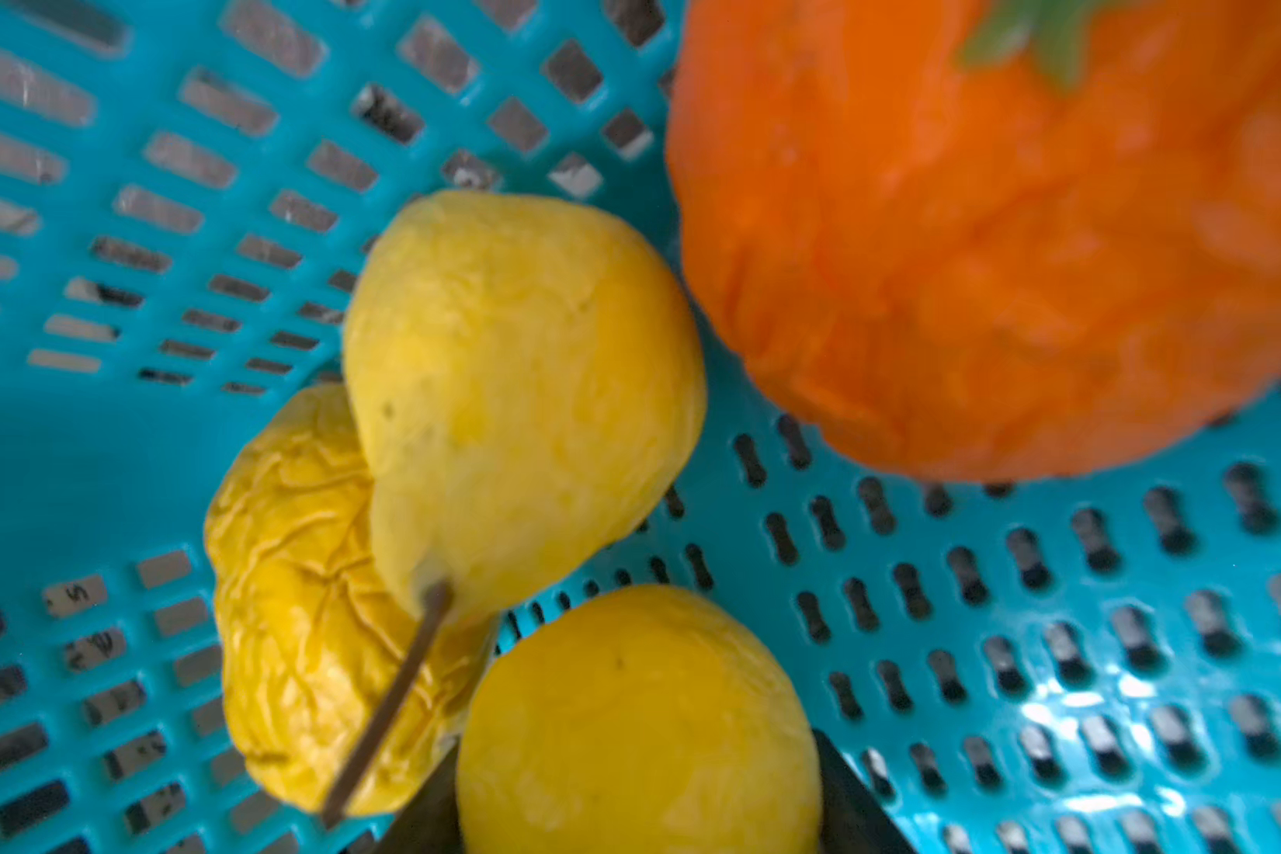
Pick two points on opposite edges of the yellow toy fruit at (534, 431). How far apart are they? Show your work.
Actual size ~ 4.9 cm
Edges: (496, 194), (558, 580)
Size in the image = sqrt((558 - 496)**2 + (580 - 194)**2) = 391 px
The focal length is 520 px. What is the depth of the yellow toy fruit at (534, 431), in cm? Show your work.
Depth = focal length * actual size / size in the image = 520 * 4.9 / 391 = 6.5 cm
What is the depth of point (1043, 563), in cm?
8.5
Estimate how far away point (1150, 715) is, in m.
0.08
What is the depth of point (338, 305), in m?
0.10
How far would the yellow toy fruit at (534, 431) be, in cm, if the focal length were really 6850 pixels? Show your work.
Depth = focal length * actual size / size in the image = 6850 * 4.9 / 391 = 85.8 cm
